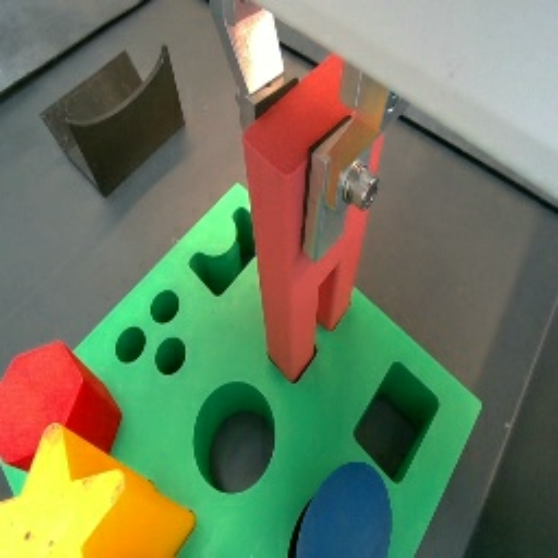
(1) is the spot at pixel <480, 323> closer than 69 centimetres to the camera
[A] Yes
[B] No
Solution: [A] Yes
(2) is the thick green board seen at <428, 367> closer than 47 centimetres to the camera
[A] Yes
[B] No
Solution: [A] Yes
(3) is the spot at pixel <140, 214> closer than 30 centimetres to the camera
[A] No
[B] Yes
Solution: [A] No
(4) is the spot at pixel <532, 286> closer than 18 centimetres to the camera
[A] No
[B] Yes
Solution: [A] No
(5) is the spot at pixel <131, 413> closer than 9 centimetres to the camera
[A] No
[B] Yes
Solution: [A] No
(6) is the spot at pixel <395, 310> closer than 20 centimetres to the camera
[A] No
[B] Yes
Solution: [A] No
